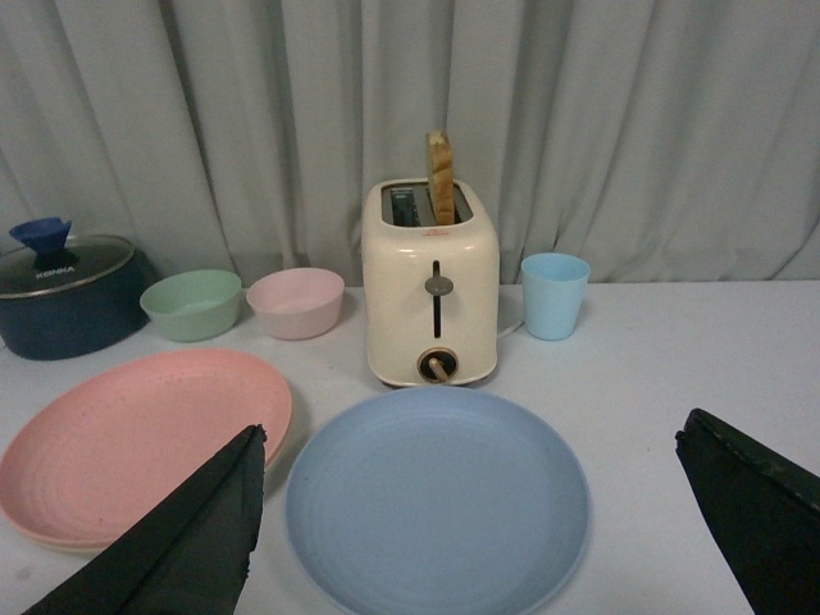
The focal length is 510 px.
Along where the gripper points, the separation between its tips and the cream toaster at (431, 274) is 32.9 centimetres.
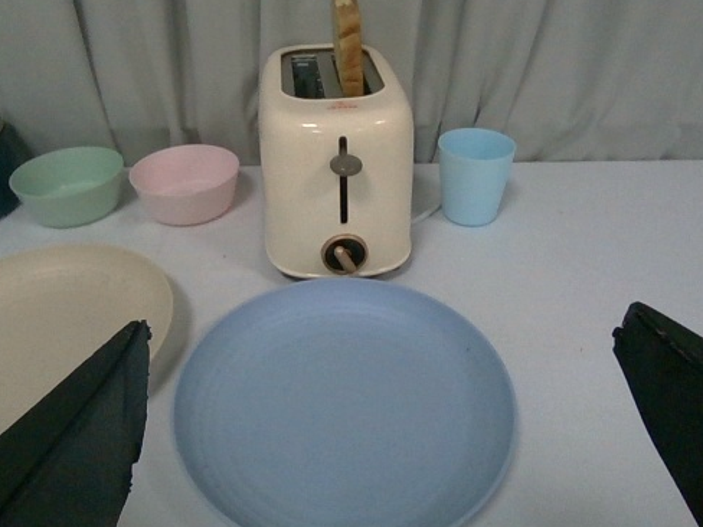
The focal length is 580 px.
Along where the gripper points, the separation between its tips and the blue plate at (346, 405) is 19.6 centimetres.
